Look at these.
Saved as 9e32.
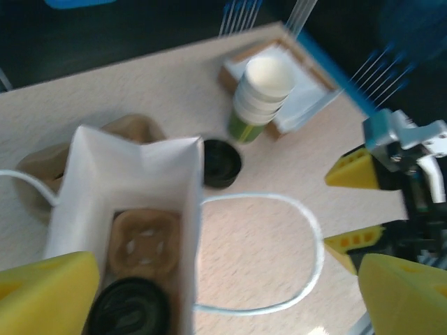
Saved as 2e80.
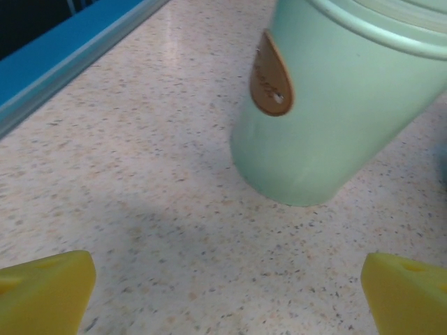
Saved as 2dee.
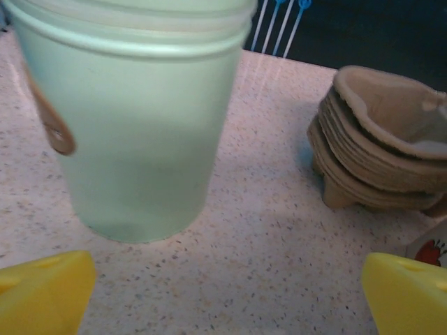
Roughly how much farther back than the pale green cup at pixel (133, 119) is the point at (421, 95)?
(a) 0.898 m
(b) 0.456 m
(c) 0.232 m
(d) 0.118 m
(d) 0.118 m
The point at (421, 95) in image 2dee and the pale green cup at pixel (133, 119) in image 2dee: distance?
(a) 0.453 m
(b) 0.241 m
(b) 0.241 m
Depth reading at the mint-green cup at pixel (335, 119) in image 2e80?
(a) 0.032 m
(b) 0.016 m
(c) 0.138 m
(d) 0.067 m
(c) 0.138 m
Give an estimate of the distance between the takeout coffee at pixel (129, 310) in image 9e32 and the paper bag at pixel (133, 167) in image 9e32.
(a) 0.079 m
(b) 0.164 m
(b) 0.164 m
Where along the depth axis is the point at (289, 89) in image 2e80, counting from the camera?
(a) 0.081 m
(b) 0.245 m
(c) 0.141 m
(c) 0.141 m
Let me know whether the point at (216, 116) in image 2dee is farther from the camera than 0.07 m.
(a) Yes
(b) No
(a) Yes
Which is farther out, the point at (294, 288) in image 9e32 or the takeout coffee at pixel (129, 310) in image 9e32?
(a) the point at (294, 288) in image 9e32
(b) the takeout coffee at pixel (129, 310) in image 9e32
(a) the point at (294, 288) in image 9e32
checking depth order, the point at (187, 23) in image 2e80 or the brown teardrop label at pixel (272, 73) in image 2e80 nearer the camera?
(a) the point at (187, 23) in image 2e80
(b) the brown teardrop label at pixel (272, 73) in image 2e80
(b) the brown teardrop label at pixel (272, 73) in image 2e80
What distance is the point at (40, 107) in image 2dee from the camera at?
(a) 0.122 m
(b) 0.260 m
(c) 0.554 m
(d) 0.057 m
(a) 0.122 m
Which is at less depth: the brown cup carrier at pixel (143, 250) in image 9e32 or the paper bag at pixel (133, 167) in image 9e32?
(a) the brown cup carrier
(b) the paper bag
(b) the paper bag
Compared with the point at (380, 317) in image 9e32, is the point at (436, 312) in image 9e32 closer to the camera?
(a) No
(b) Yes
(b) Yes
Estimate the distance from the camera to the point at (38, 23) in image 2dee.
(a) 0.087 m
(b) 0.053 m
(a) 0.087 m
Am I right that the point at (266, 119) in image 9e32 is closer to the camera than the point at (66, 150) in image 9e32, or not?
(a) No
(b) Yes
(a) No
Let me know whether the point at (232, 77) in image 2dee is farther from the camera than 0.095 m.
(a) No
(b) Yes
(b) Yes
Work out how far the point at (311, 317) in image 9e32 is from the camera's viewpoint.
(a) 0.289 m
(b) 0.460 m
(b) 0.460 m
